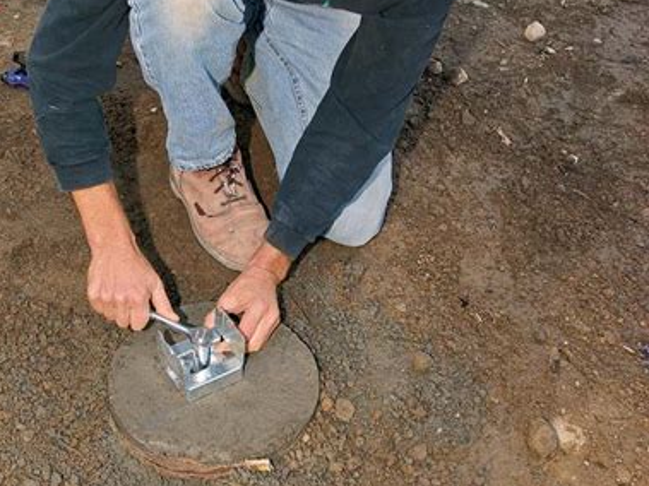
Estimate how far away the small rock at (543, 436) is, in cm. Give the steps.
Endpoints: (542, 419), (542, 458)
Physical size ~ 8.3 cm
Size in pixels = 458 - 419 = 39 px
Focal length ~ 1010 px
Depth = focal length * physical size / size in pixels = 1010 * 8.3 / 39 = 214.9 cm
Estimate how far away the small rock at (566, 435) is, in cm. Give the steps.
Endpoints: (563, 417), (574, 452)
Physical size ~ 8.0 cm
Size in pixels = sqrt((574 - 563)**2 + (452 - 417)**2) = 37 px
Depth = focal length * physical size / size in pixels = 1010 * 8.0 / 37 = 218.4 cm
